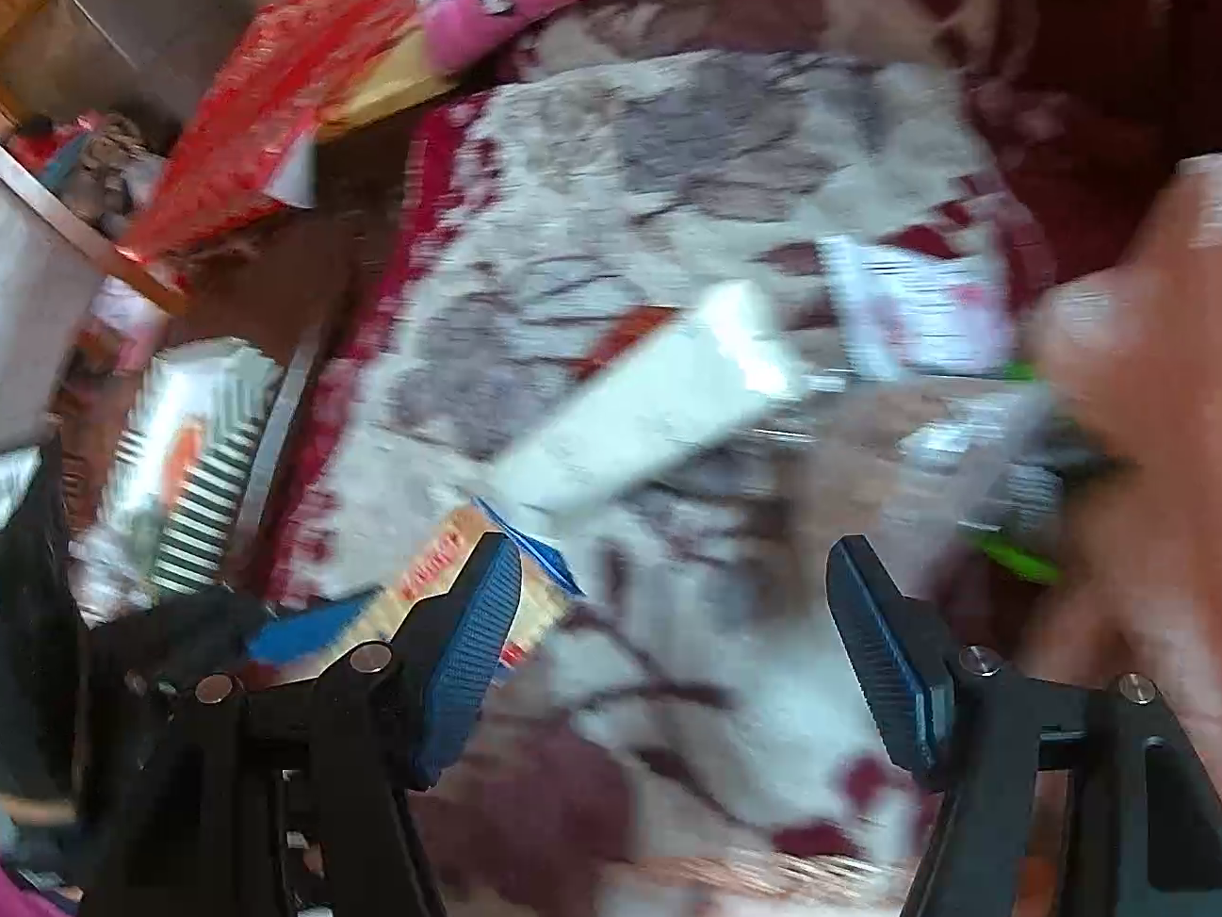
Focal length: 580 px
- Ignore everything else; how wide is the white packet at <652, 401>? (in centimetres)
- 4.3 centimeters.
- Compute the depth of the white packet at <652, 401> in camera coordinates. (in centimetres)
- 20.0 centimeters.
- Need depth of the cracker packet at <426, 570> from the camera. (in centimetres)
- 17.6 centimeters.
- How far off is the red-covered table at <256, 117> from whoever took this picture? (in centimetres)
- 74.9 centimeters.
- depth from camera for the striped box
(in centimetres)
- 28.1 centimeters.
